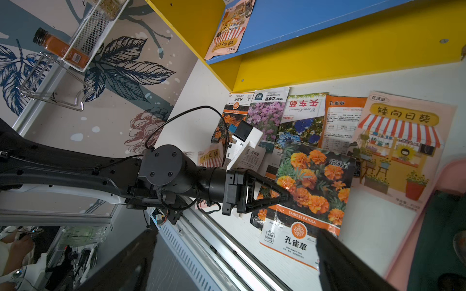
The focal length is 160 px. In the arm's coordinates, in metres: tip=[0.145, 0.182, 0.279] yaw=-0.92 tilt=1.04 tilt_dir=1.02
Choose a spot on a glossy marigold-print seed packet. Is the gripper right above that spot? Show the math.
Glossy marigold-print seed packet: pixel (315, 181)
Going straight down, the gripper lands at: (313, 235)
Gap right in the image ≈ 0.028 m
Gap up in the image ≈ 0.073 m
Image right, in the arm's axes = (cos(yaw), sin(yaw)) = (cos(-0.92), sin(-0.92)) = (0.606, -0.796)
Image up, in the arm's axes = (-sin(yaw), cos(yaw)) = (0.796, 0.606)
Move = gap right × image right + gap up × image up = 0.028 × (0.606, -0.796) + 0.073 × (0.796, 0.606) = (0.075, 0.022) m
Target = tip + move = (0.145, 0.182) + (0.075, 0.022) = (0.220, 0.204) m
Distance to move = √(0.075² + 0.022²) = 0.078 m
Lined up (within 0.02 m)? 0.078 ≥ 0.02, so no
